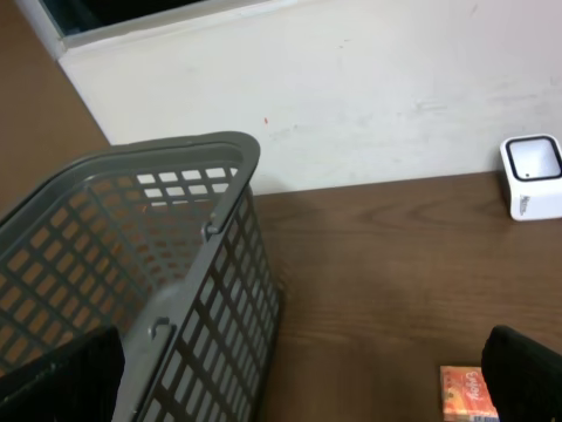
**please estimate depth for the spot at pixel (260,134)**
74 centimeters

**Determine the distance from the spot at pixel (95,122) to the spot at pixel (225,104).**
28 centimeters

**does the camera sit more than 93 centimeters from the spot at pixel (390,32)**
nope

